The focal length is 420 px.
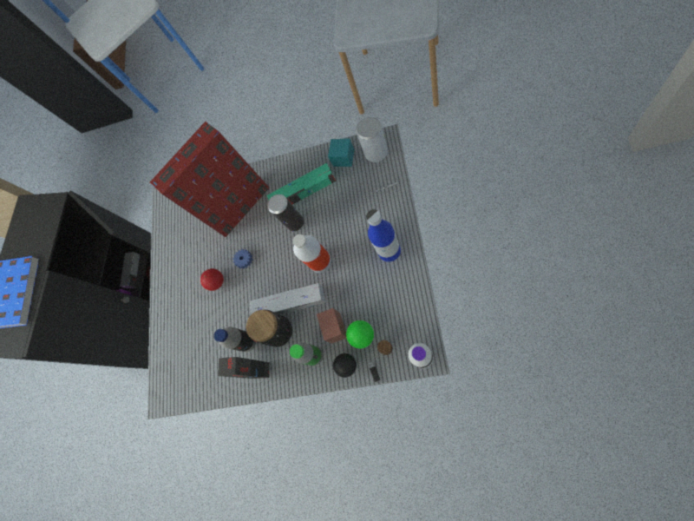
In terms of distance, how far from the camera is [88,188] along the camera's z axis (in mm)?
2506

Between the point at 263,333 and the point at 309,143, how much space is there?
146.6 centimetres

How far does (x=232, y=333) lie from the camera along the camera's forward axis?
100.3cm

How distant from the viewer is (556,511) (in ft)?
4.914

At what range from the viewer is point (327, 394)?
1.812 metres

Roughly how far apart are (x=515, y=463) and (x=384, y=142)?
1277 mm

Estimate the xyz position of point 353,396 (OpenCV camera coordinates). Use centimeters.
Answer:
(2.8, 57.7, 178.4)

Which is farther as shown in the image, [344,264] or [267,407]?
[267,407]

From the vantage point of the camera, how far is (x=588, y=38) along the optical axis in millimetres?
2012

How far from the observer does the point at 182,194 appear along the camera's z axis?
3.281 ft

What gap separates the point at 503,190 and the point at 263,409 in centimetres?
145.2

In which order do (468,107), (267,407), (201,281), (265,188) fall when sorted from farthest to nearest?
(468,107) → (267,407) → (265,188) → (201,281)

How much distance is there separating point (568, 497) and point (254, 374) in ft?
4.171

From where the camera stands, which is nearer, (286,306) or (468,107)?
(286,306)

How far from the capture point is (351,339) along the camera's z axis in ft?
3.228

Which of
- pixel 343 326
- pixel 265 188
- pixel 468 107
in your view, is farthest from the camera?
pixel 468 107

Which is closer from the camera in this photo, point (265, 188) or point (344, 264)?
point (344, 264)

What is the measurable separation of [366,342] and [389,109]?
153.5 centimetres

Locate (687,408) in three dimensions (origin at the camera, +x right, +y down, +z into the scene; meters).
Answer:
(1.212, 0.526, 1.495)

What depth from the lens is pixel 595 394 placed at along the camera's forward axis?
157.5cm

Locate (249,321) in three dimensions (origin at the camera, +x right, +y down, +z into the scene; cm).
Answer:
(-23.3, 14.6, 100.2)

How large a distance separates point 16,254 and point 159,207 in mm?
670

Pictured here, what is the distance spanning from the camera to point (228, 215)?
3.844 feet
